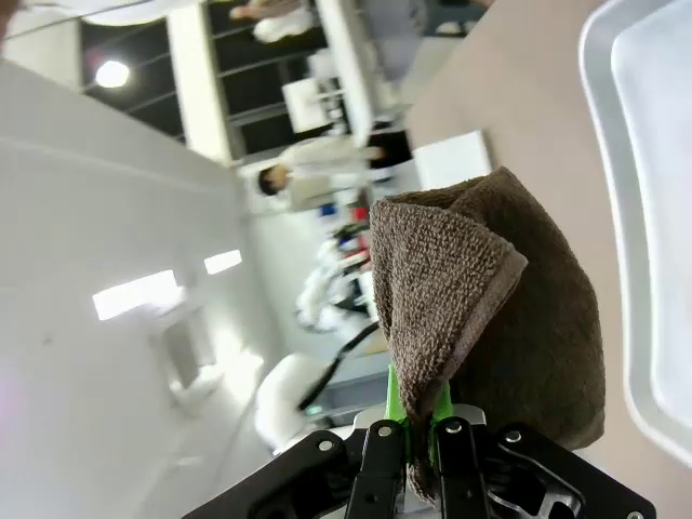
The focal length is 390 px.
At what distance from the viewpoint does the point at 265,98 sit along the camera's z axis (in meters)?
5.425

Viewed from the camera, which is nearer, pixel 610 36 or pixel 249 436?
pixel 610 36

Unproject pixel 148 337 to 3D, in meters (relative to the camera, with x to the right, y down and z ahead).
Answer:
(-1.390, 0.481, 2.610)

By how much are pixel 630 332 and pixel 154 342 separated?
2934mm

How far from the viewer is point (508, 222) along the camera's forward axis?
0.134 metres

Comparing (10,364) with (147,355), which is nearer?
(10,364)

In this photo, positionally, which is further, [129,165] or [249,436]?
[249,436]

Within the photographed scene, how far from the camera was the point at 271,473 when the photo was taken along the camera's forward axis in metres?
0.085

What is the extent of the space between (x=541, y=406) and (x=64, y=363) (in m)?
2.249

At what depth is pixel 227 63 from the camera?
524.3cm

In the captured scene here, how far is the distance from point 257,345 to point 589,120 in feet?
16.100

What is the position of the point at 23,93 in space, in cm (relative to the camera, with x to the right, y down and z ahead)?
(-186.8, -104.9, 159.5)

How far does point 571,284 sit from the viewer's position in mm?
130

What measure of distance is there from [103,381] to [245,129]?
14.583ft

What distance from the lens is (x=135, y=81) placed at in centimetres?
498.9

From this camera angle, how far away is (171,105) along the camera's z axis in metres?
5.152

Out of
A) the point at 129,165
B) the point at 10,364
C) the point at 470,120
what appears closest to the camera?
the point at 470,120

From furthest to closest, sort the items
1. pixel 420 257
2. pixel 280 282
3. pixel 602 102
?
pixel 280 282 > pixel 602 102 > pixel 420 257

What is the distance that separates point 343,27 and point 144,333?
7.678ft

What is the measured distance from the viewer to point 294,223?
18.548 feet

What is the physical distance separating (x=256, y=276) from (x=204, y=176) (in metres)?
1.698

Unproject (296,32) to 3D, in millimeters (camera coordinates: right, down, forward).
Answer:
(-619, -3390, 4893)

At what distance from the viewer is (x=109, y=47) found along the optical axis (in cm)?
479.9
